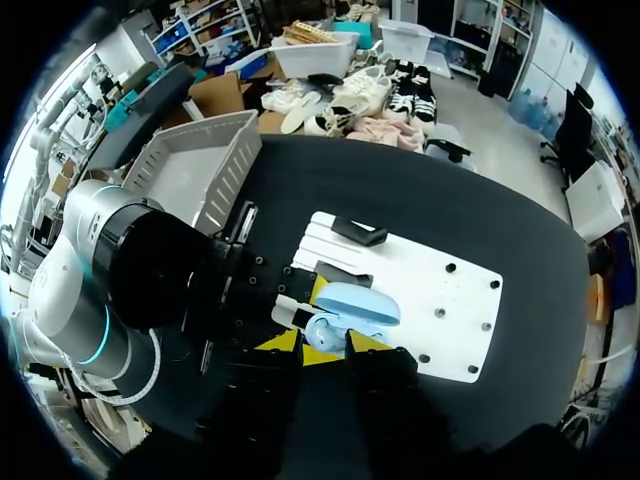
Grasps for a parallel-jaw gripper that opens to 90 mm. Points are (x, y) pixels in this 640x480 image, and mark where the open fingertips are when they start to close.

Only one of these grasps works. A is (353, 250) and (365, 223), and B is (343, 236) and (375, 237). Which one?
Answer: A

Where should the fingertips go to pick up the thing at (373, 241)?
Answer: [[352, 250], [364, 222]]

